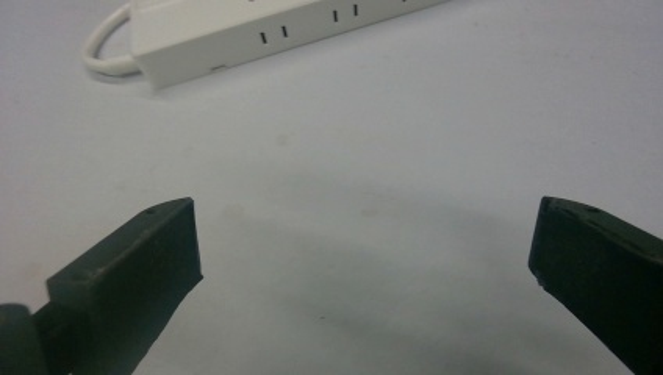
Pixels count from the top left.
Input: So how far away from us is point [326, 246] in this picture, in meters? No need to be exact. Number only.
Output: 0.14
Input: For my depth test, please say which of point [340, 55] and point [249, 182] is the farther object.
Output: point [340, 55]
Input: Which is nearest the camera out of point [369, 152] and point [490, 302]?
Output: point [490, 302]
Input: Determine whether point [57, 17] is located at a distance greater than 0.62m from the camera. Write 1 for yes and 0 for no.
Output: 0
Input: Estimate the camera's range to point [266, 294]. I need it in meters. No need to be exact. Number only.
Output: 0.13
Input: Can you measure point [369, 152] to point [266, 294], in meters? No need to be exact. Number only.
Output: 0.08
